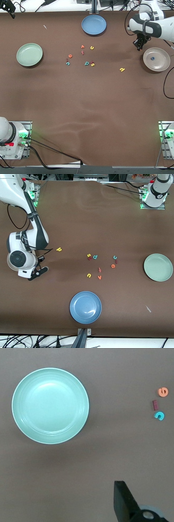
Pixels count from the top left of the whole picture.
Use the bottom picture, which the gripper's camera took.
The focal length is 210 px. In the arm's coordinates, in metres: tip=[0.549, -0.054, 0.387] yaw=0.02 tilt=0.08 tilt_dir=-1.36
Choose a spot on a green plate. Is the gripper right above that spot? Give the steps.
Green plate: pixel (50, 406)
Spot straight below the gripper: (61, 406)
Offset right in the image ≈ -0.027 m
Offset up in the image ≈ 0.003 m
Image right, in the arm's axes = (cos(yaw), sin(yaw)) = (cos(0.02), sin(0.02)) = (1.000, 0.020)
Image up, in the arm's axes = (-sin(yaw), cos(yaw)) = (-0.020, 1.000)
Move = offset right × image right + offset up × image up = -0.027 × (1.000, 0.020) + 0.003 × (-0.020, 1.000) = (-0.027, 0.002) m
Target = tip + move = (0.549, -0.054) + (-0.027, 0.002) = (0.522, -0.052) m
Distance to move = √((-0.027)² + 0.002²) = 0.027 m
Lined up (within 0.02 m)? 0.027 ≥ 0.02, so no
